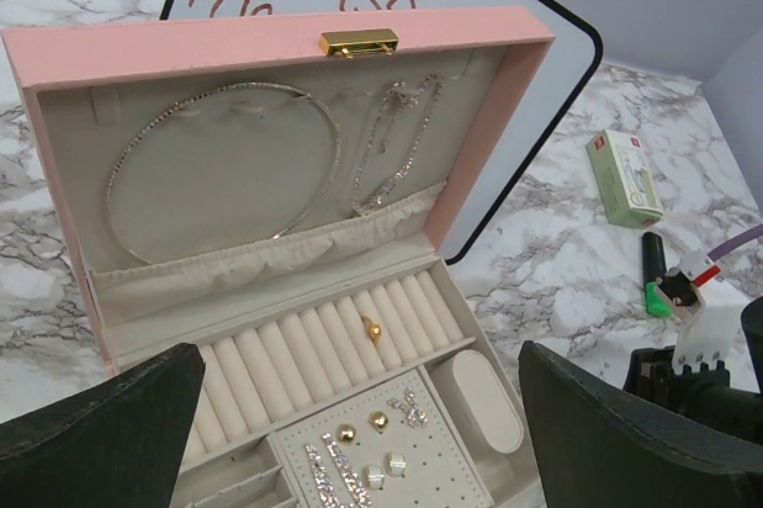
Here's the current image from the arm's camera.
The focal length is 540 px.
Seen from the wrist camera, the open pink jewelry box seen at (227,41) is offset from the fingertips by 46 mm left.
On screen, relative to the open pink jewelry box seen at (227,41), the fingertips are lower.
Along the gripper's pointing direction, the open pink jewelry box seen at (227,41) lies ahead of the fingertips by 102 mm.
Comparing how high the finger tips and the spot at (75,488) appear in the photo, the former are higher.
